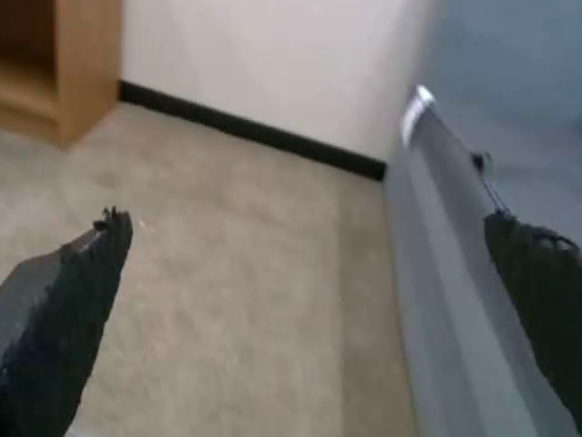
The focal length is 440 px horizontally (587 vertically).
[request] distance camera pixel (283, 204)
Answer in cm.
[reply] The camera is 110.5 cm from pixel (283, 204).
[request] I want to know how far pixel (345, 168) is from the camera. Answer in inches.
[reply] Pixel (345, 168) sits about 52.7 in away.
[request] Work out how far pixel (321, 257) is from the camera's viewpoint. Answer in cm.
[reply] Roughly 97.8 cm from the viewpoint.
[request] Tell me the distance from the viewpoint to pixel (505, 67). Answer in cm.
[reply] I'd estimate 104.3 cm.
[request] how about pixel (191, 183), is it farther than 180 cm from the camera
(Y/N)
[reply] N.
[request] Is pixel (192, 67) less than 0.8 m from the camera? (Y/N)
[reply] N.
